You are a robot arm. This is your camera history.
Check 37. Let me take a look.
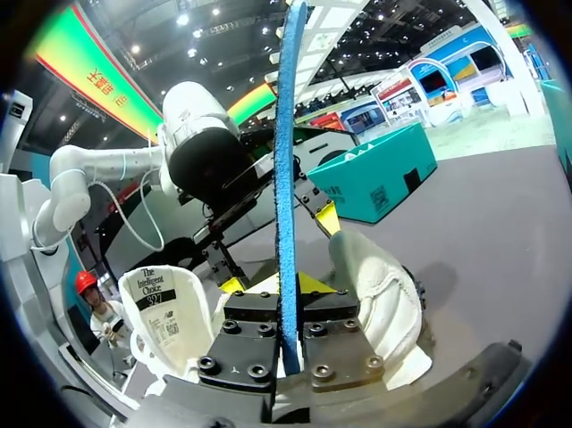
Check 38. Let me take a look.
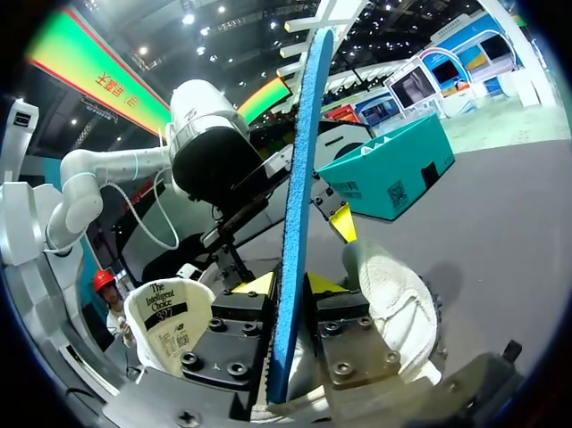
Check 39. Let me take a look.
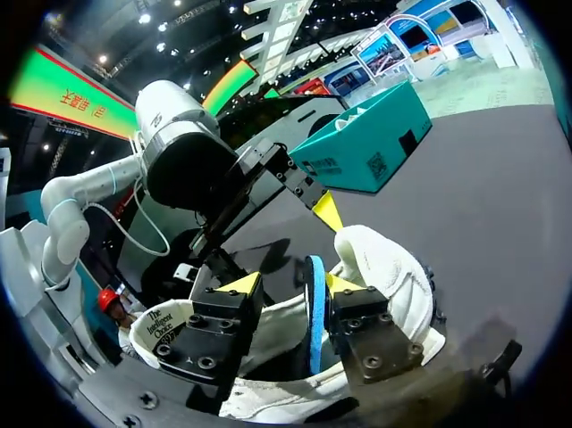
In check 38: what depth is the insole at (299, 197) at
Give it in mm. The distance between the camera and the insole at (299, 197) comes out to 78 millimetres.
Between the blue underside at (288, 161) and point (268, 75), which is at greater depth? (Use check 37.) Out of the blue underside at (288, 161) and point (268, 75), the one further from the camera is point (268, 75).
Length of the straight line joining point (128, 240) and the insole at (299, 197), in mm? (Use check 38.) The distance separating point (128, 240) and the insole at (299, 197) is roughly 3431 millimetres.
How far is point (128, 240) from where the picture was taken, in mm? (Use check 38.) From where the picture was taken, point (128, 240) is about 2229 millimetres away.
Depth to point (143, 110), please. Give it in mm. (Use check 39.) The distance between the lens and point (143, 110) is 188 millimetres.
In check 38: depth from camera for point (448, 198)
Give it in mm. In camera coordinates, point (448, 198) has a depth of 259 millimetres.
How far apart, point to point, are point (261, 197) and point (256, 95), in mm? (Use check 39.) The vector from point (261, 197) to point (256, 95) has a length of 5358 millimetres.
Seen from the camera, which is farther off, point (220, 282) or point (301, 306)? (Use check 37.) In terms of distance to the camera, between point (220, 282) and point (301, 306) the larger belongs to point (220, 282).
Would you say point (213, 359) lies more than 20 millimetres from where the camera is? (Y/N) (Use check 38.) Y
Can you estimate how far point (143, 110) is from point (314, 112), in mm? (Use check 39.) The estimated distance from point (143, 110) to point (314, 112) is 2731 millimetres.
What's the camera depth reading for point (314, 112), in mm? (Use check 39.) The picture puts point (314, 112) at a depth of 2550 millimetres.
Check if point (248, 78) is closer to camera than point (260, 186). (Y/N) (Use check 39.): N
